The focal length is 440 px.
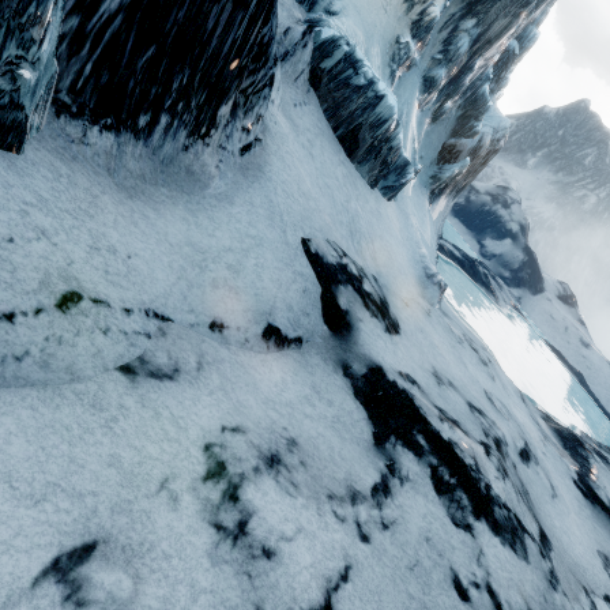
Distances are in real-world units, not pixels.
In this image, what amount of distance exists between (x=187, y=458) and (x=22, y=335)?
1388 mm

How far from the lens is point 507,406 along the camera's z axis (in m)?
10.6

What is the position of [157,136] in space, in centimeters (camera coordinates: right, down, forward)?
(-152, -175, 461)

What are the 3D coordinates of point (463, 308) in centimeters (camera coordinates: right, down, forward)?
(698, 14, 1863)

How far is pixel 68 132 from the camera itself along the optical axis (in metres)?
3.84

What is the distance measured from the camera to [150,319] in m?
3.92

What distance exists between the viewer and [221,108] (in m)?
5.30

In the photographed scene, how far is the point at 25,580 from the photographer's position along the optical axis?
7.50ft

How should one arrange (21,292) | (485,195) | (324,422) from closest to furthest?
1. (21,292)
2. (324,422)
3. (485,195)

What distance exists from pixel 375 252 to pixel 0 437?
7.69 m

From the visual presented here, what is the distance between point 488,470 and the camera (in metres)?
6.01

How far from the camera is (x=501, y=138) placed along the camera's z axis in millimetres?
17768

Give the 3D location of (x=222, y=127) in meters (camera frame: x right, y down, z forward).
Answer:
(-1.00, -2.19, 5.42)

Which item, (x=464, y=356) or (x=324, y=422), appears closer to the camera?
(x=324, y=422)

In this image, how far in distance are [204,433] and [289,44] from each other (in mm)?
7081

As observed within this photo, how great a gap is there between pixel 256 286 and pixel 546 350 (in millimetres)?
32631

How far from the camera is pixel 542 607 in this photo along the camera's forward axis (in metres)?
5.14

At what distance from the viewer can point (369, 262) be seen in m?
8.88

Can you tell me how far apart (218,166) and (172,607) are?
4504 millimetres

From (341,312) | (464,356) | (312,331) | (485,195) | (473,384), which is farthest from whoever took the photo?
(485,195)

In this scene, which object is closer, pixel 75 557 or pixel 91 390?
pixel 75 557

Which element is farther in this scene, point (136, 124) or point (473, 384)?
point (473, 384)

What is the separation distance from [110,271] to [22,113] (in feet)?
4.09
